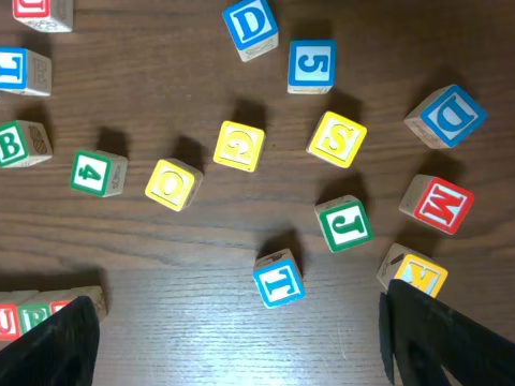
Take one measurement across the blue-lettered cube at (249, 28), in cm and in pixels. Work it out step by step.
Physical span ~ 3.0 cm
Endpoints: (232, 36), (274, 18)
Apparent span = sqrt((274 - 232)**2 + (36 - 18)**2) = 46 px
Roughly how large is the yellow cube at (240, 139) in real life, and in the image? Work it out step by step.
Physical span ~ 3.0 cm
Endpoints: (233, 167), (245, 125)
Apparent span = sqrt((245 - 233)**2 + (167 - 125)**2) = 44 px
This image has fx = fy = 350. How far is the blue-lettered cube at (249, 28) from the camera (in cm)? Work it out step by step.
Depth = focal length * physical span / apparent span = 350 * 3.0 / 46 = 22.8 cm
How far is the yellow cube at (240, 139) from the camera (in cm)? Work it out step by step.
Depth = focal length * physical span / apparent span = 350 * 3.0 / 44 = 23.9 cm
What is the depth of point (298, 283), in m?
0.247
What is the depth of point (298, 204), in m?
0.272
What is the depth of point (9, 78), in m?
0.261
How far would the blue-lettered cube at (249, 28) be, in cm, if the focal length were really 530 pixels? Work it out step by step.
Depth = focal length * physical span / apparent span = 530 * 3.0 / 46 = 34.6 cm
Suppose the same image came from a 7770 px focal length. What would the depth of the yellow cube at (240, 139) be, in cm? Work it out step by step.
Depth = focal length * physical span / apparent span = 7770 * 3.0 / 44 = 529.8 cm
